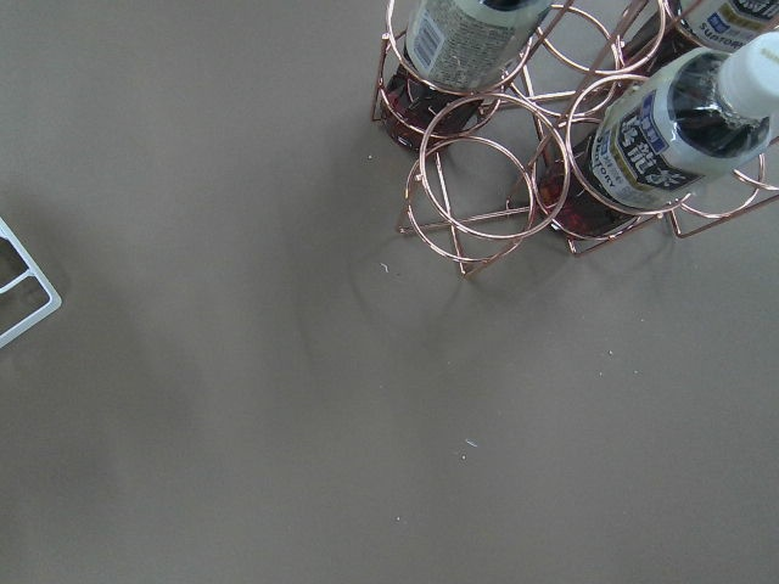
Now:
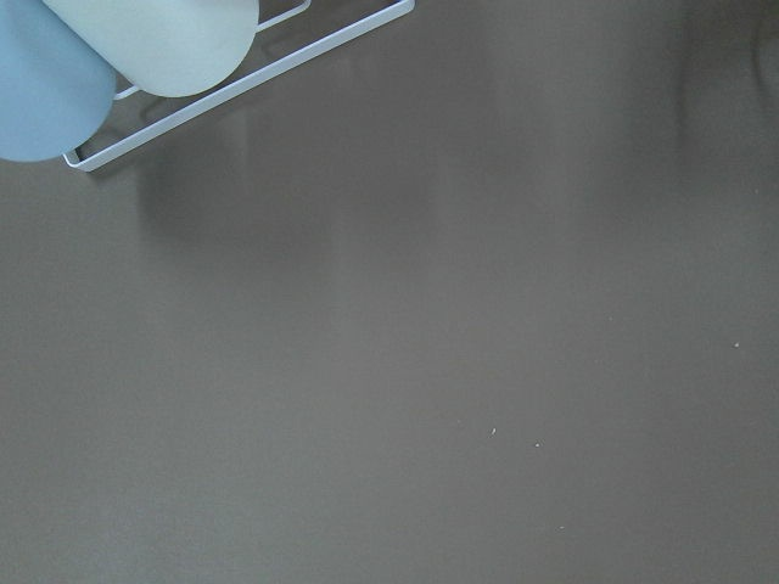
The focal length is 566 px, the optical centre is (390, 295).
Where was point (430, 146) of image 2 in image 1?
[98, 417]
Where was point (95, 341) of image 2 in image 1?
out of view
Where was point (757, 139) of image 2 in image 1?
[371, 345]
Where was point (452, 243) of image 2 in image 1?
[135, 498]
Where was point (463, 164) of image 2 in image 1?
[131, 426]
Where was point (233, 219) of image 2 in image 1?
out of view
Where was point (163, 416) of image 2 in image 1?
out of view
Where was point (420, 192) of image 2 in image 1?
[97, 460]
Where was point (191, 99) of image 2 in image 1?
out of view
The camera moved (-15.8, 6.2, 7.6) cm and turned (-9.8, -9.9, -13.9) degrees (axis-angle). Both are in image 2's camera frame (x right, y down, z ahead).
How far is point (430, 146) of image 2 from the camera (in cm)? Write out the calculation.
Same point in image 1: (98, 417)
Lens distortion: small
Without the rotation = (98, 417) rotated by (9.8, 9.9, 13.9) degrees = (207, 258)
Disparity in x = 207 - 430 = -223 px
Pixels from centre = 207 - 390 = -183 px
Depth = (focal length × move right - pixels from centre × move ahead) / disparity = (566 × (-15.8) - (-183) × 7.6) / (-223) = (-8942.8 - (-1390.8)) / (-223) = -7552 / (-223) = 33.9 cm
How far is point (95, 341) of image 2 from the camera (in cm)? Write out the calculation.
Same point in image 1: out of view, so can't triangulate
Depth ≈ 35.1 cm
